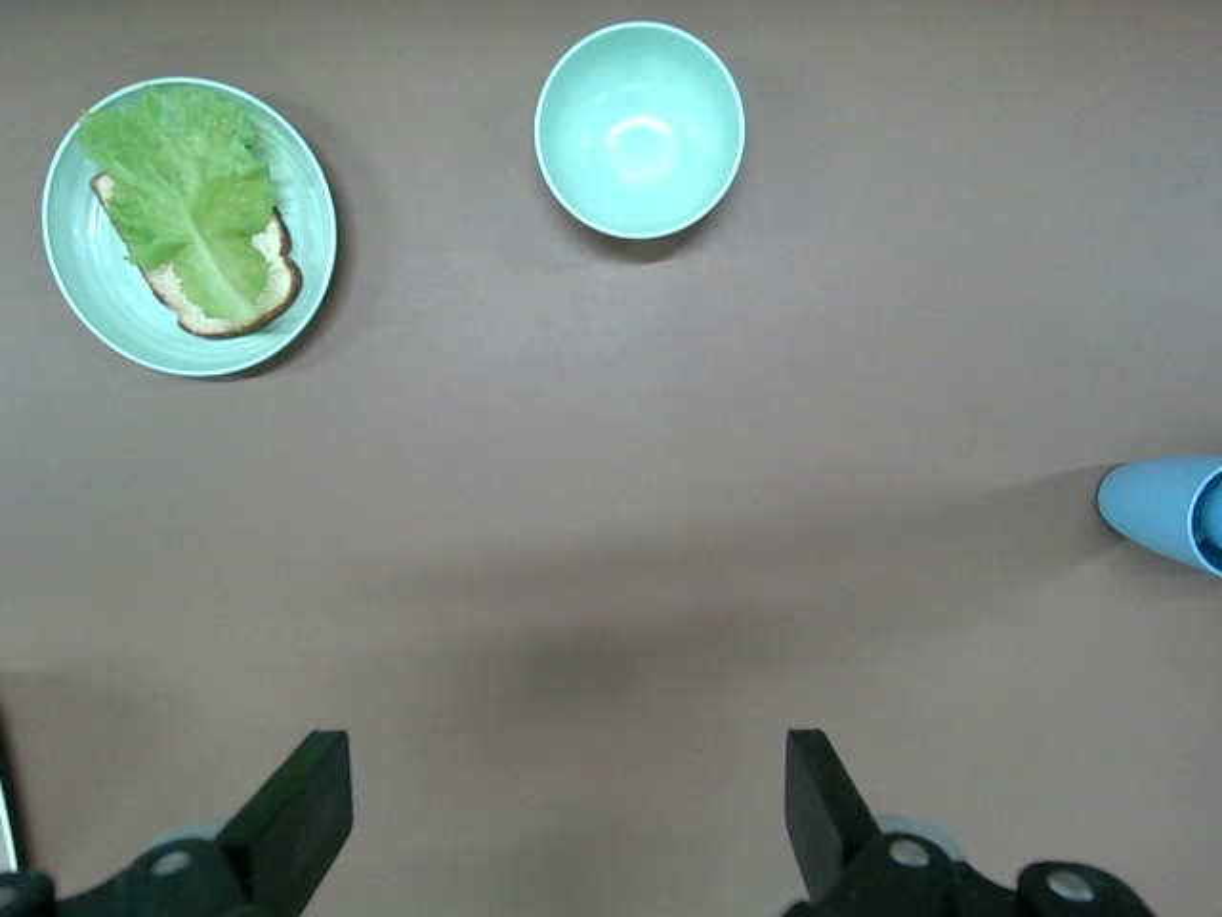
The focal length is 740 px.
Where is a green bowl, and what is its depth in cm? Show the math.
Pixel: (638, 115)
Edges: (535, 129), (743, 129)
Span in pixels = 743 - 535 = 208 px
Physical span ~ 13.4 cm
Depth = focal length * physical span / span in pixels = 740 * 13.4 / 208 = 47.7 cm
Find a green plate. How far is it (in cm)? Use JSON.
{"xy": [104, 287], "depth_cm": 51.5}
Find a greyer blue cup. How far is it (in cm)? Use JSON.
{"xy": [1159, 501], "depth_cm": 47.1}
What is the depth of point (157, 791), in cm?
57.1
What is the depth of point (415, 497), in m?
0.546
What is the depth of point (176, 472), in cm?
54.2
